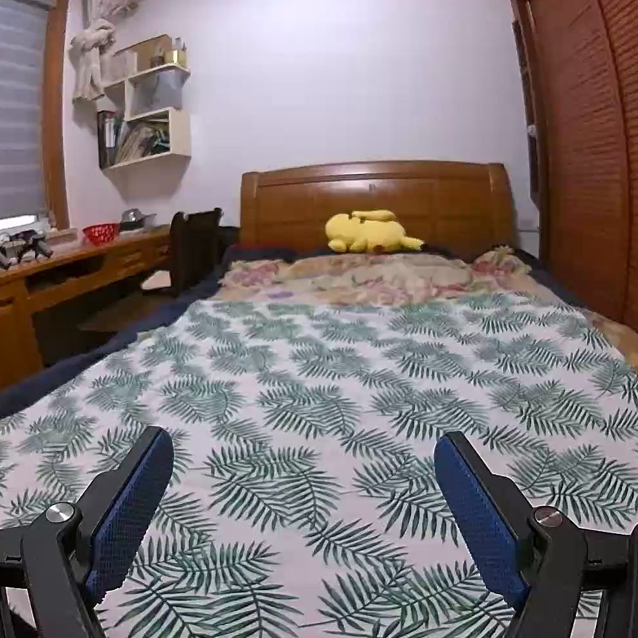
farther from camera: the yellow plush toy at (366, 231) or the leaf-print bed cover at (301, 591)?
The yellow plush toy is further.

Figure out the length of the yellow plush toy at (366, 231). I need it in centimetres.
About 38.4 centimetres, I think.

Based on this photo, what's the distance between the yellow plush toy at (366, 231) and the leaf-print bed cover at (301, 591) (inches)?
About 67.5 inches apart.

